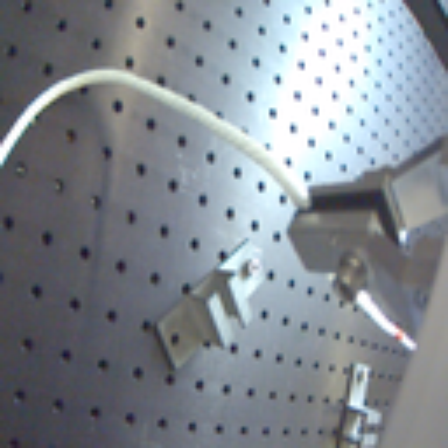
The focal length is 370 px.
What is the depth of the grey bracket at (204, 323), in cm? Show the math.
Real span ≈ 8.8 cm
Edges: (170, 358), (262, 266)
Span in pixels = √((262 − 170)² + (358 − 266)²) = 130 px
Distance = focal length × real span ÷ span in pixels = 370 × 8.8 ÷ 130 = 25.0 cm
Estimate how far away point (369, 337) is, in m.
0.383
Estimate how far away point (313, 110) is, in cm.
33.7
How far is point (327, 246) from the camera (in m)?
0.121
